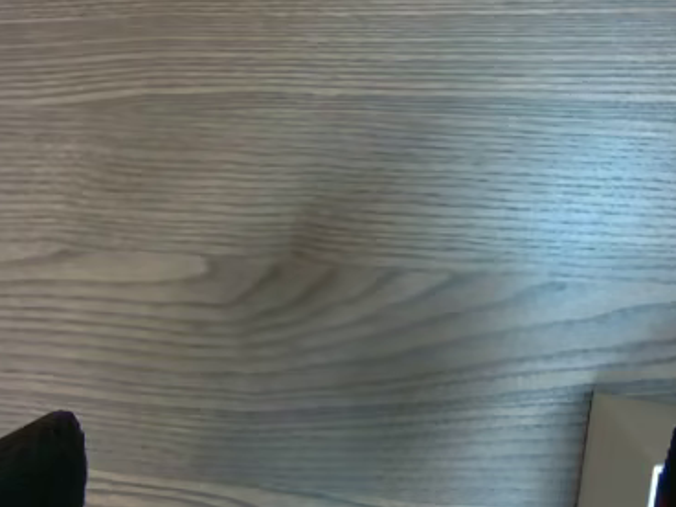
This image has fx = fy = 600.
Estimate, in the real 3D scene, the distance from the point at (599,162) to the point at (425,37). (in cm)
10.9 cm.
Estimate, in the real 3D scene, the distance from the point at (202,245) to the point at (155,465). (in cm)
12.4 cm.
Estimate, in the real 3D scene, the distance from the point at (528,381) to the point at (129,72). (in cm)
26.9 cm.
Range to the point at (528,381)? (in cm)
29.9 cm.
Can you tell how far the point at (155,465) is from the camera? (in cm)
33.7 cm.
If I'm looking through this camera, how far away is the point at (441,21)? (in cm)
29.9 cm.
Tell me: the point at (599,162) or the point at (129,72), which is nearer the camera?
The point at (599,162).
